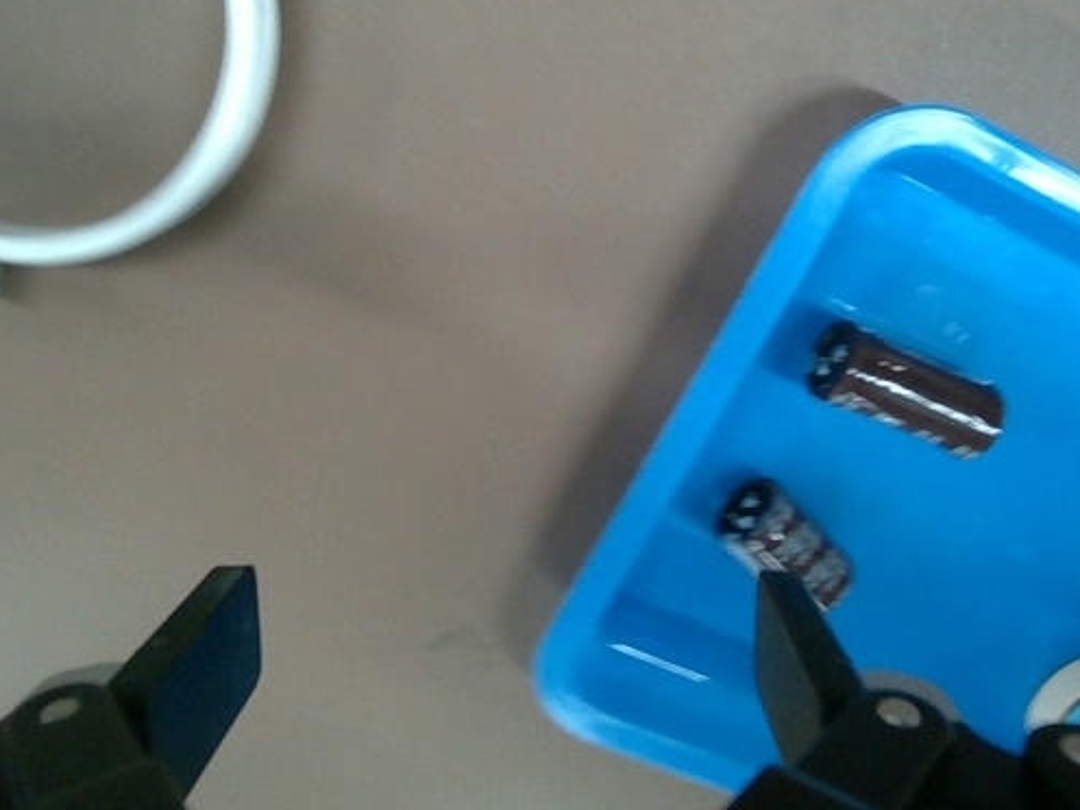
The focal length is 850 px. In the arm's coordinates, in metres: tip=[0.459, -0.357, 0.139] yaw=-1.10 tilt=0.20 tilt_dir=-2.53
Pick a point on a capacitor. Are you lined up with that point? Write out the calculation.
Capacitor: pixel (865, 375)
Going straight down, the gripper lands at: (518, 351)
Offset right in the image: about 0.115 m
Offset up in the image: about 0.000 m
Image right, in the arm's axes = (cos(yaw), sin(yaw)) = (cos(-1.10), sin(-1.10)) = (0.454, -0.891)
Image up, in the arm's axes = (-sin(yaw), cos(yaw)) = (0.891, 0.454)
Move = offset right * image right + offset up * image up = 0.115 * (0.454, -0.891) + 0.000 * (0.891, 0.454) = (0.052, -0.102) m
Target = tip + move = (0.459, -0.357) + (0.052, -0.102) = (0.511, -0.459) m
Length of the move = sqrt(0.052^2 + (-0.102)^2) = 0.114 m
Lined up (within 0.02 m)? 0.114 >= 0.02, so no
